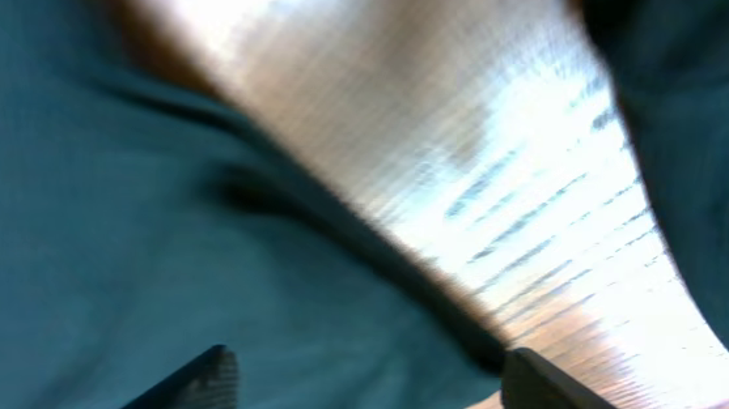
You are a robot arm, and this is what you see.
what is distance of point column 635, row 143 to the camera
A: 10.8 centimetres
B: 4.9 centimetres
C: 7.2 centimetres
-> A
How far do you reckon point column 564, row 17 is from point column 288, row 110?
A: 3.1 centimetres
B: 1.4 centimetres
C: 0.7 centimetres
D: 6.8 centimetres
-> D
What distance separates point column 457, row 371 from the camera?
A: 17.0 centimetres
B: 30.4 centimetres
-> A
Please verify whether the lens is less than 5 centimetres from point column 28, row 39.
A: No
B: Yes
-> A
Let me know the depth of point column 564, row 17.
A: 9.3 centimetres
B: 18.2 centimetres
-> A
